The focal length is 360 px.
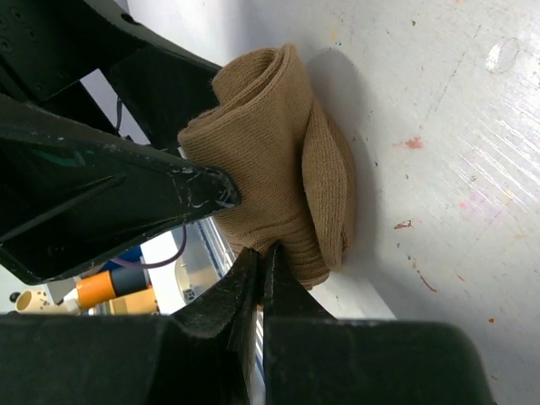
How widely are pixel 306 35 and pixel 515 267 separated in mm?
101

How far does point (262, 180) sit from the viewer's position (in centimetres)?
12.3

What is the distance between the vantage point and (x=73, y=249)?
13.5 cm

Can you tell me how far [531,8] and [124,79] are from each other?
0.536ft

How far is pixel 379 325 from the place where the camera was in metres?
0.03

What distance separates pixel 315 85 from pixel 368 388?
12.1cm

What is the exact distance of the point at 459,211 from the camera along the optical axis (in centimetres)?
8.9

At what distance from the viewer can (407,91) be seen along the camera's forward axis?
9.4 cm

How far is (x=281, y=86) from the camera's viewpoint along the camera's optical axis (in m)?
0.11

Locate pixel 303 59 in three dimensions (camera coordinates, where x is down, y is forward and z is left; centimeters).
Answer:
(-5.4, 13.6, -1.3)

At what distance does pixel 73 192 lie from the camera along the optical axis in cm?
12.0

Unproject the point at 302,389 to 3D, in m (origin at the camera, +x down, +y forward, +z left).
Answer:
(0.016, 0.029, -0.003)

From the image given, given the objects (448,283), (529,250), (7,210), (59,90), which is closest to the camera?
(529,250)

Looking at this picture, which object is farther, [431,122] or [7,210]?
[7,210]

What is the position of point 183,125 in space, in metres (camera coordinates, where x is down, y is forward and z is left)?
(-0.039, 0.183, 0.044)

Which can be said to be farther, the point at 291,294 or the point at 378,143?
the point at 378,143

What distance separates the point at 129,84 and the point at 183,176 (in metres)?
0.09

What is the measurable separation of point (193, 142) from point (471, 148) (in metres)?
0.08

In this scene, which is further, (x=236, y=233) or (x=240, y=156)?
(x=236, y=233)

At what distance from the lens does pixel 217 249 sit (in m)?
0.39

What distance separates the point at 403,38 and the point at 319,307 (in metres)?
0.07

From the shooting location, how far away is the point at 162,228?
12.4cm

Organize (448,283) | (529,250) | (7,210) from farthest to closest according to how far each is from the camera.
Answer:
(7,210)
(448,283)
(529,250)
